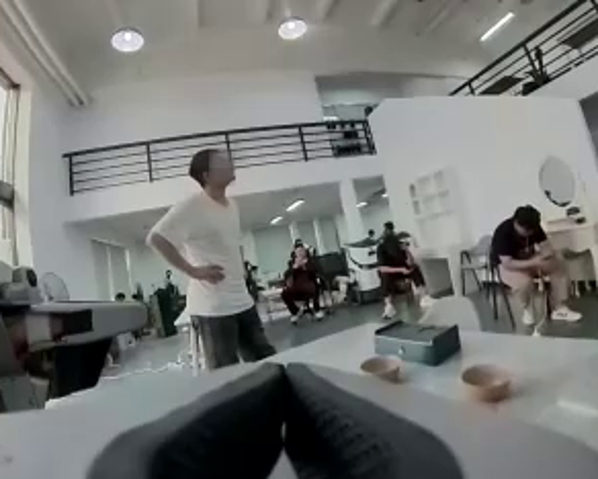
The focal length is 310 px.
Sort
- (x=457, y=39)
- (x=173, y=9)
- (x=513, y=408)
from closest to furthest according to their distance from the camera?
(x=513, y=408)
(x=173, y=9)
(x=457, y=39)

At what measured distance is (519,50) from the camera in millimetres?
4479

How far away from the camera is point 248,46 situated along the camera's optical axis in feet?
19.351

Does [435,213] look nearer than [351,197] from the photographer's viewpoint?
Yes

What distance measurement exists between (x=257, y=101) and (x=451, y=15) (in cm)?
552.1

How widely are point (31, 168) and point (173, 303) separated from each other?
157.77 inches

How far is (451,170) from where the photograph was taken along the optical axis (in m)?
4.464

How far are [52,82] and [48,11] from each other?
1315 millimetres

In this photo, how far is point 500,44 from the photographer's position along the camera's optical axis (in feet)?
21.225

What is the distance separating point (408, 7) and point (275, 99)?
4.056 meters

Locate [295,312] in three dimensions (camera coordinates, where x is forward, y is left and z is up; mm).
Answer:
(4881, 44, -1158)

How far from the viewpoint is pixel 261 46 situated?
596.2cm

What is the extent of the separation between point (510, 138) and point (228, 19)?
583.5cm

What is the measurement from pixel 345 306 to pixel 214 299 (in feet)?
12.988

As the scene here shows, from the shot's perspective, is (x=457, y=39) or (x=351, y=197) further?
(x=457, y=39)

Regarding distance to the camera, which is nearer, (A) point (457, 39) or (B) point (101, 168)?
(B) point (101, 168)

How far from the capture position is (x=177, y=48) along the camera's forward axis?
554.1 centimetres

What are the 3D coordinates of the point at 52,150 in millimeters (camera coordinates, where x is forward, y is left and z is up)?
(4316, 4273, 1471)

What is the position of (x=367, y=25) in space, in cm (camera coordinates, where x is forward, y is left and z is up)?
(659.7, -177.2, 529.7)

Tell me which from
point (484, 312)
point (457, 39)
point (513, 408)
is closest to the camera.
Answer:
point (513, 408)

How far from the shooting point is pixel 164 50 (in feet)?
17.970

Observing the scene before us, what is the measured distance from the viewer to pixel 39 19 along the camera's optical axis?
3.421m

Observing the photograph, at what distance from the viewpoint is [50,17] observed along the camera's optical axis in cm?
370.1
